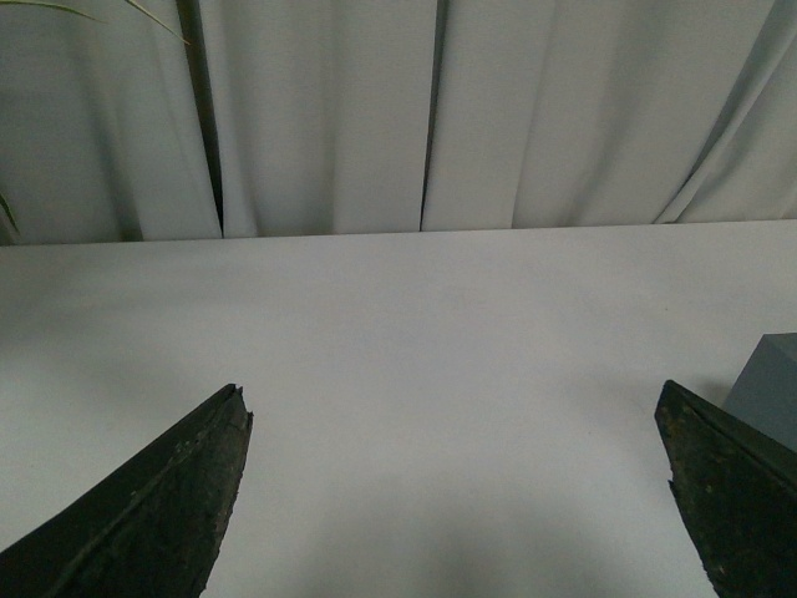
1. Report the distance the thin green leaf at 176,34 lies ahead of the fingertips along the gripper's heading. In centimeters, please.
37.9 cm
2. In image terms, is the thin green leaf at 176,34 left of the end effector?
Yep
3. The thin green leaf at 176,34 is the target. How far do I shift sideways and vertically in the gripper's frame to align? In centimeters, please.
19.0 cm left / 5.8 cm up
